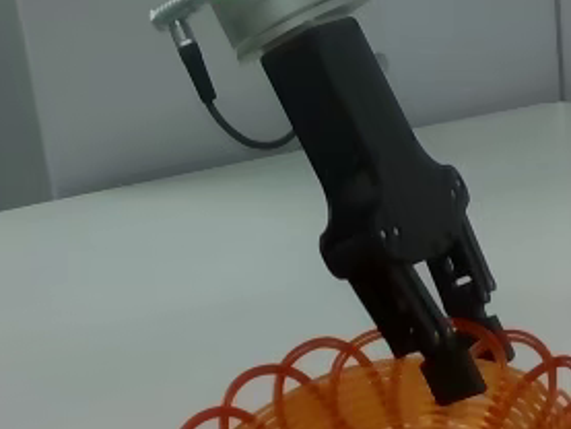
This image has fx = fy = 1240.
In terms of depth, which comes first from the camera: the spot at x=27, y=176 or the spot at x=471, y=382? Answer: the spot at x=471, y=382
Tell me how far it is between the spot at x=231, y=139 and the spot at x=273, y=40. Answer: about 47.4 centimetres
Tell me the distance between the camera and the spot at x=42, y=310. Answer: about 67.6 centimetres
